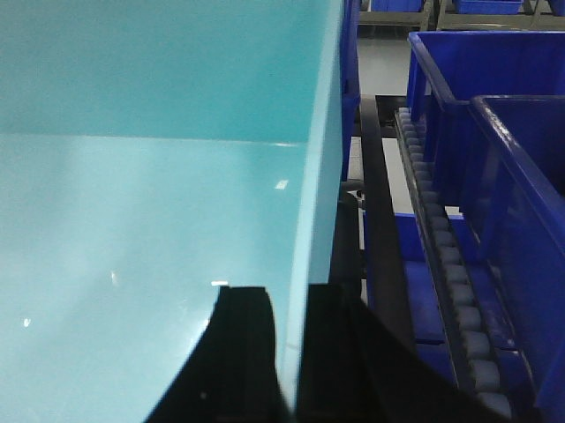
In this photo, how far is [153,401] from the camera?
0.686 feet

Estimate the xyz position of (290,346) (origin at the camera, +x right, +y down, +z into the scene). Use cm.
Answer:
(0.2, 3.2, 9.2)

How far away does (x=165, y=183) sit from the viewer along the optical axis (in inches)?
8.97

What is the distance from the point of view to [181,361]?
0.703 ft

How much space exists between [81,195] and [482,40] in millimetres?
897

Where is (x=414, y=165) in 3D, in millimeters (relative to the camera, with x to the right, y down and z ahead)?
(232, -56, 771)

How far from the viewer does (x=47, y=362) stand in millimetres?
211

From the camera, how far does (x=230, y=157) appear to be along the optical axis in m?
0.231

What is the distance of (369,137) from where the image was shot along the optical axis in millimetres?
802

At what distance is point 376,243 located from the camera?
1.773ft

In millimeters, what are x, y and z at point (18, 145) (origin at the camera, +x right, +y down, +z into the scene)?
(-148, -29, 247)

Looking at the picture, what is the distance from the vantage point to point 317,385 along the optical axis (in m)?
0.080

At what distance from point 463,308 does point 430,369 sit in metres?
0.441

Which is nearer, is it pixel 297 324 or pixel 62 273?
pixel 297 324

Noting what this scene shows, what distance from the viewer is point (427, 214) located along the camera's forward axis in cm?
64.3

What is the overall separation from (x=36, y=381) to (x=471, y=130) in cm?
55.0

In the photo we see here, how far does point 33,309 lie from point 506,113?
540 mm

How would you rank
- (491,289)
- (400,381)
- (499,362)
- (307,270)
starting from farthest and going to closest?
(491,289) → (499,362) → (307,270) → (400,381)

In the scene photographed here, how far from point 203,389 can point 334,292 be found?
4.3 cm

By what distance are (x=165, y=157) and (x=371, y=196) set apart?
0.446m

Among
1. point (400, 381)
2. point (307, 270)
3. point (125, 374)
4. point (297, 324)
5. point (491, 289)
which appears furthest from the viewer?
point (491, 289)

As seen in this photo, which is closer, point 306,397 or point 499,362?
point 306,397
